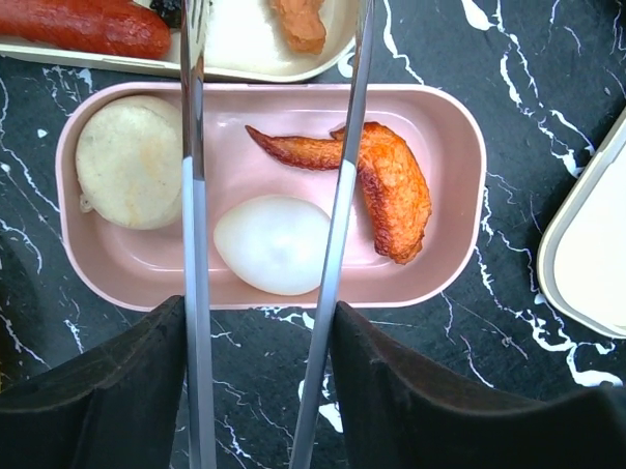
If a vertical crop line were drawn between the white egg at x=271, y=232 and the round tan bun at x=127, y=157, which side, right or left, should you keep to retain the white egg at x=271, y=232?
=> Right
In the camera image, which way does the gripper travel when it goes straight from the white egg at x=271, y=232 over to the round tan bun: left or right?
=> Left
